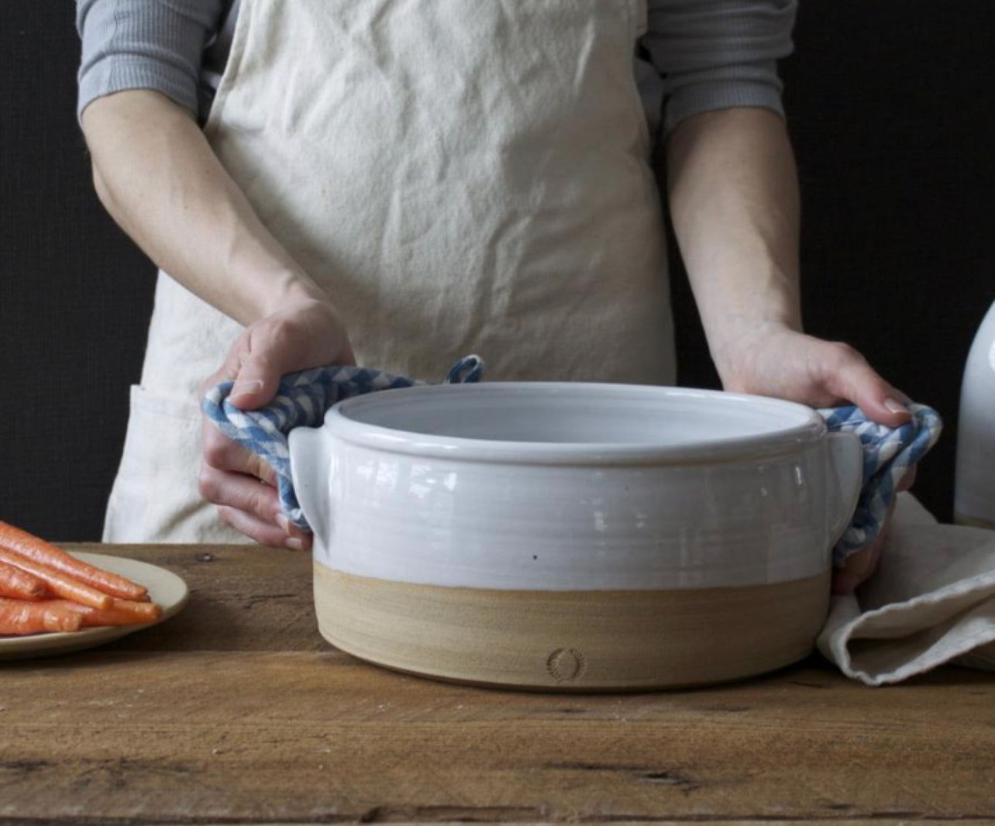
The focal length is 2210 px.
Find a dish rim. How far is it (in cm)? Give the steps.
Pixel: (571, 449)
Endpoints: (325, 425), (826, 429)
Span in pixels = sqrt((826 - 325)^2 + (429 - 425)^2) = 501 px
True span: about 25.9 cm
Depth = focal length * true span / span in pixels = 2210 * 25.9 / 501 = 114.2 cm
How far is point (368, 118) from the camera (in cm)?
167.1
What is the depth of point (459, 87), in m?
1.68
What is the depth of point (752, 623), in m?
1.17
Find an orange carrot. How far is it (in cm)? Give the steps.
Pixel: (111, 613)
Endpoints: (42, 603), (161, 615)
Span in pixels = sqrt((161 - 42)^2 + (615 - 603)^2) = 120 px
True span: about 6.7 cm
Depth = focal length * true span / span in pixels = 2210 * 6.7 / 120 = 123.4 cm
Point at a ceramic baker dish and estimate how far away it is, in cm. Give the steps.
Pixel: (572, 529)
Endpoints: (309, 521), (839, 534)
Span in pixels = sqrt((839 - 309)^2 + (534 - 521)^2) = 530 px
True span: about 27.6 cm
Depth = focal length * true span / span in pixels = 2210 * 27.6 / 530 = 115.1 cm
